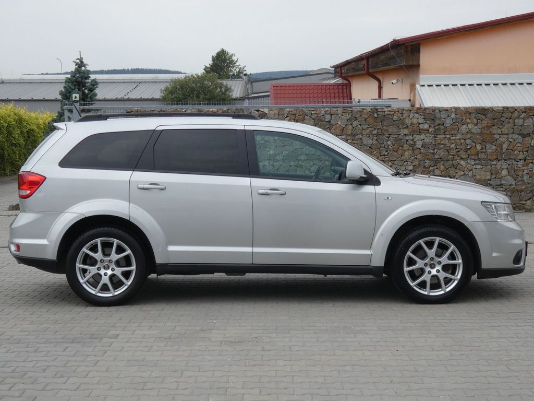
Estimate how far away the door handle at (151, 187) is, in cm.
817.6
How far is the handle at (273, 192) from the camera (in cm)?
822.4
